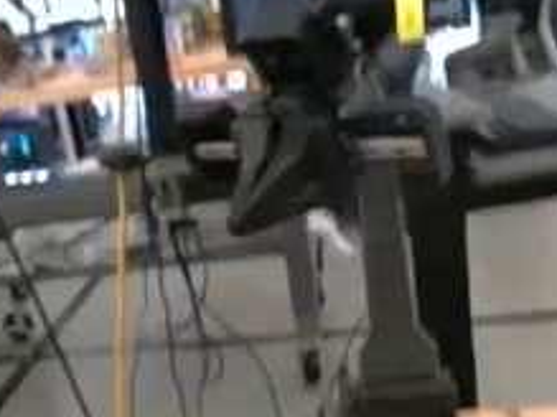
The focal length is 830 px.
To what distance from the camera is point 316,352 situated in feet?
8.381

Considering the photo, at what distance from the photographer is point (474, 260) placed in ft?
10.690

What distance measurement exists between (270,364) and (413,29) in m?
2.173

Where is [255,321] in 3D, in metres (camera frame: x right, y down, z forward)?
(-0.087, 0.413, 2.964)

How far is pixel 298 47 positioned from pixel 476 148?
730 mm

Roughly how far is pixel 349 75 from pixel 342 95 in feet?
0.044

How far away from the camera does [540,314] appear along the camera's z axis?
273.4cm

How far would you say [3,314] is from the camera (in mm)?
3072

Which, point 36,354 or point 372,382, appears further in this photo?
point 36,354

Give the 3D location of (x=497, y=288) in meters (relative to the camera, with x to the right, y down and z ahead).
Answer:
(0.770, 0.292, 2.981)

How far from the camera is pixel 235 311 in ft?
10.140

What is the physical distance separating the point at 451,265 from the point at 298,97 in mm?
713

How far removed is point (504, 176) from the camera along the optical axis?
113.9 cm

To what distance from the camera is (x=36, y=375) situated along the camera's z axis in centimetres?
281.4

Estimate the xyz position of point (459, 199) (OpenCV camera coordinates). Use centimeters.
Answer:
(24.2, -0.8, 115.1)

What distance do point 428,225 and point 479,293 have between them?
1883mm

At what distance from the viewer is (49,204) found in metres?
2.320

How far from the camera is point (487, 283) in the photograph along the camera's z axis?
9.913ft

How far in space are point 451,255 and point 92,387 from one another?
1.741m
